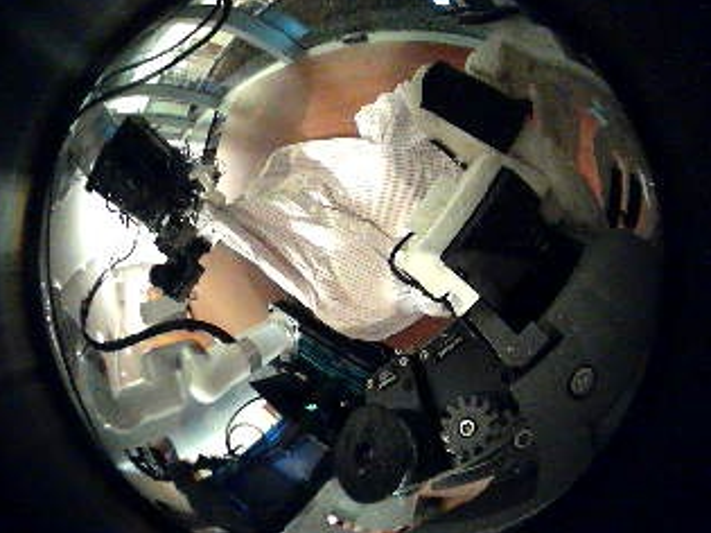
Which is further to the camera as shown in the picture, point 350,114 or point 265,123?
point 265,123

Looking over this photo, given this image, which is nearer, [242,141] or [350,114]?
[350,114]

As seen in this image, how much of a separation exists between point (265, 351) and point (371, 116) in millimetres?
571

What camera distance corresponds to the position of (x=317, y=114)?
27.4 cm

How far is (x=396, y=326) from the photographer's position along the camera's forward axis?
10.57 inches

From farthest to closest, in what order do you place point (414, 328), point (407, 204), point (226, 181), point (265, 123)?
point (226, 181) > point (265, 123) > point (414, 328) > point (407, 204)

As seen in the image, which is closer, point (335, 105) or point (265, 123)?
point (335, 105)

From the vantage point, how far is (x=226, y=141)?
1.456ft

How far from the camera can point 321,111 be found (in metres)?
0.269

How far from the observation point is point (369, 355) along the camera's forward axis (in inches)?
16.35

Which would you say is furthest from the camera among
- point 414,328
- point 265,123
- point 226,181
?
point 226,181

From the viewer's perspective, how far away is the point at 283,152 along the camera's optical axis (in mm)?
300

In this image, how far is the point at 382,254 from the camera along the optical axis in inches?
9.60

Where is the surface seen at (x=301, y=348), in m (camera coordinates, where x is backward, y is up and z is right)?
(-0.490, -0.260, -0.168)

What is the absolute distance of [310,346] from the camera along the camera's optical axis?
0.469 metres

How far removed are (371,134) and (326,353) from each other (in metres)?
0.517

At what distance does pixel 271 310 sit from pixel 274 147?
18.76 inches

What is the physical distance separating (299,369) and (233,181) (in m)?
0.669

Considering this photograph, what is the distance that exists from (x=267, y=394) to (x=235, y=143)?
0.809 m

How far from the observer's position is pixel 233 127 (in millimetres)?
418

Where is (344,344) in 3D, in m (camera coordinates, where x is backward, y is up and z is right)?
(-0.436, -0.210, -0.029)

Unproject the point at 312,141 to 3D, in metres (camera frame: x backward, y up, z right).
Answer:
(-0.273, 0.242, -0.082)

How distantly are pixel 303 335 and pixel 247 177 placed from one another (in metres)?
0.495
